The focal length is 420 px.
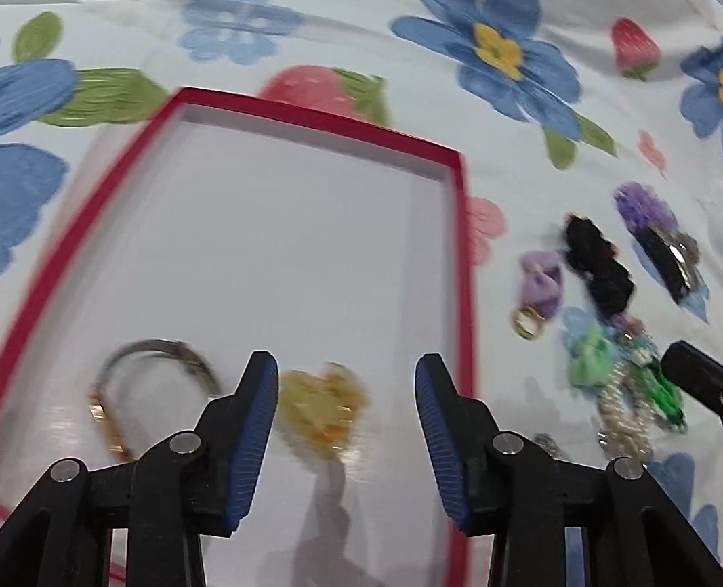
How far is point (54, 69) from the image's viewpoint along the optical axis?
0.229 meters

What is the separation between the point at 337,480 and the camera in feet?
0.582

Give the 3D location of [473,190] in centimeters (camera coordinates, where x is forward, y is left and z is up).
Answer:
(31.2, -8.8, 7.9)

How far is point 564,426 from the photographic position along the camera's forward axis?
23.5 centimetres

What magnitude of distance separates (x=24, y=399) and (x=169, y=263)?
10.8 centimetres

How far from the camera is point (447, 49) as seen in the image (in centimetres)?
39.9

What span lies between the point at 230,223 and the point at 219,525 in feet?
0.648

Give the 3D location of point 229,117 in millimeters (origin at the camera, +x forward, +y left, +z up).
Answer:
(276, 96, 128)

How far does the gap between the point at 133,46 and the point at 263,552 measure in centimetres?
37.4

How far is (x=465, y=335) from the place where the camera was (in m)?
0.212

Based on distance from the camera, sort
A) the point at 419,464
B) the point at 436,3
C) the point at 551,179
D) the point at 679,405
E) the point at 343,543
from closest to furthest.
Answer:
the point at 343,543 < the point at 419,464 < the point at 679,405 < the point at 551,179 < the point at 436,3

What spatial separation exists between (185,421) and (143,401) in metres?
0.022

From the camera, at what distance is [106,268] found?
7.67 inches

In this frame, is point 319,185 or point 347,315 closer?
point 347,315

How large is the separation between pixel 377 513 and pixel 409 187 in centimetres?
21.5

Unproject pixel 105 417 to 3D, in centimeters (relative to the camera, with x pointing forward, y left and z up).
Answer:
(15.1, 10.9, -5.6)

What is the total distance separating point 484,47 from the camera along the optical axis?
432 millimetres

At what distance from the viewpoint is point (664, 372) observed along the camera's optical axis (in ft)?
0.509

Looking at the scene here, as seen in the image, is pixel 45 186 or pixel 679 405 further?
pixel 679 405

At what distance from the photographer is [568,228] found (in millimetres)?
304

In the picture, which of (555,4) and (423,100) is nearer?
(423,100)

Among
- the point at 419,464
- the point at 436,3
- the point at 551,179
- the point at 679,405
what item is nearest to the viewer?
the point at 419,464

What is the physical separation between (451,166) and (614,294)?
0.164 m
